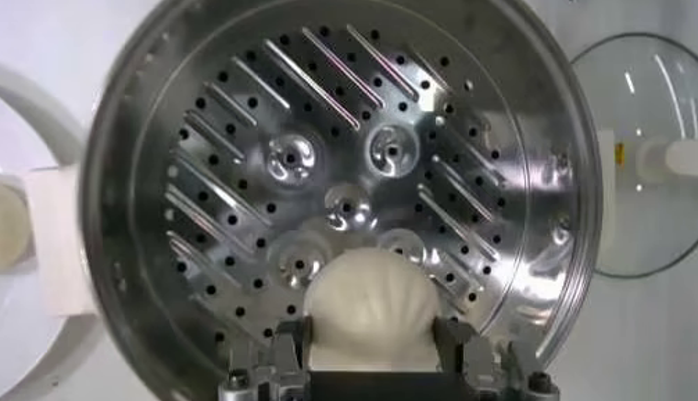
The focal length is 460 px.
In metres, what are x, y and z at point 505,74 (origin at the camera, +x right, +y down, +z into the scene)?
(0.108, -0.087, 0.317)

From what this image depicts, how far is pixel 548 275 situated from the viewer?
1.006 feet

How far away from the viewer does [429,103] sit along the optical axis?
12.86 inches

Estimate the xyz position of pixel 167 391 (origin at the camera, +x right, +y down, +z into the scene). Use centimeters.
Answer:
(-9.4, 9.9, 23.1)

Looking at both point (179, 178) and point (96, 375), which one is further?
point (96, 375)

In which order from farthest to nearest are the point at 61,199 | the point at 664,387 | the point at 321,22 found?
the point at 664,387 > the point at 321,22 > the point at 61,199

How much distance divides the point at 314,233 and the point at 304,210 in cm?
1.8

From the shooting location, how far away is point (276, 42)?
0.303 meters

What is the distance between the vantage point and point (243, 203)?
0.996 feet

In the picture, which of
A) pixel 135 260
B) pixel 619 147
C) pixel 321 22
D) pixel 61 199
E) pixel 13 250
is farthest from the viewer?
pixel 619 147

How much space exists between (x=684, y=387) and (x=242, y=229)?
627 millimetres

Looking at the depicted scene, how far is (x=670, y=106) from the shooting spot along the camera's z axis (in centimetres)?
55.5

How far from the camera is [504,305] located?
0.336 m

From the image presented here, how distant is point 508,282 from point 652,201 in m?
0.335

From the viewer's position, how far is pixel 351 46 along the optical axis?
314 millimetres

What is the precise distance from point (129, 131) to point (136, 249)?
0.073 meters

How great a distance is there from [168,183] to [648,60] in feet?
1.838

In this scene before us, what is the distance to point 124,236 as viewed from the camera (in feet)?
0.864

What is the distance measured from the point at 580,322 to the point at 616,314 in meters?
0.052

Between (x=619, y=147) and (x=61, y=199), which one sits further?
(x=619, y=147)

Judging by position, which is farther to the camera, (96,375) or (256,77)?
(96,375)

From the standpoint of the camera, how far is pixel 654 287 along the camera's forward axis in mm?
562

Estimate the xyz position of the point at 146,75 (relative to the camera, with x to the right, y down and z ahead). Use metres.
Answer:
(-0.110, -0.067, 0.249)
